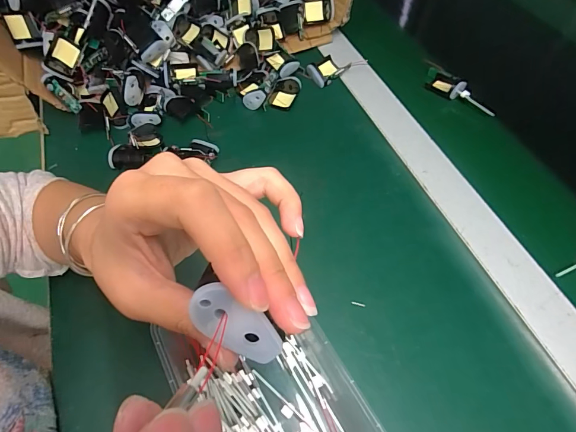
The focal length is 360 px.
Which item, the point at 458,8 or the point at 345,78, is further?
the point at 458,8

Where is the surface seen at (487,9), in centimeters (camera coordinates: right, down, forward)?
(38.7, -40.4, 73.1)

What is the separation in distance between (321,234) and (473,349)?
16.3 cm

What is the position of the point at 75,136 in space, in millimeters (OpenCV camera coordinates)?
(-270, -101, 436)

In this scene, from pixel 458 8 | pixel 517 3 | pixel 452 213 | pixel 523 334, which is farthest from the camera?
pixel 458 8

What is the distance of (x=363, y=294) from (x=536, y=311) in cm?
14.8

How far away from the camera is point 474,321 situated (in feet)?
1.068

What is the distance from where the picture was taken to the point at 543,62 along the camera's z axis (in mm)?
679

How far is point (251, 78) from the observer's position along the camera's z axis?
482 millimetres

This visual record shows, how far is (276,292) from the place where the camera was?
0.395 feet

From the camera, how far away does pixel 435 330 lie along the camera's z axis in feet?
1.056

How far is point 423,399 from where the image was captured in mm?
294

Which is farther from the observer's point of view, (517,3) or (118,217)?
(517,3)

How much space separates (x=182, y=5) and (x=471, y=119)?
41.2 cm

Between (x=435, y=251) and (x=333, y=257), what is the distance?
0.100m

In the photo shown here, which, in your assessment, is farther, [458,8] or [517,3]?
[458,8]

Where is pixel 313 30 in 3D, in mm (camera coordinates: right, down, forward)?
(35, -269, 524)

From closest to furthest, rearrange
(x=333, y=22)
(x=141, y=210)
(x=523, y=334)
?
(x=141, y=210), (x=523, y=334), (x=333, y=22)

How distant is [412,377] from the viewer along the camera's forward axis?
0.303 meters

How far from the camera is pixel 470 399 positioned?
0.968ft

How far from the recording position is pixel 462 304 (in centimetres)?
33.2

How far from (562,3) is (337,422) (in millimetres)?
755

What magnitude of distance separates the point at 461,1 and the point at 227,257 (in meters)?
0.871
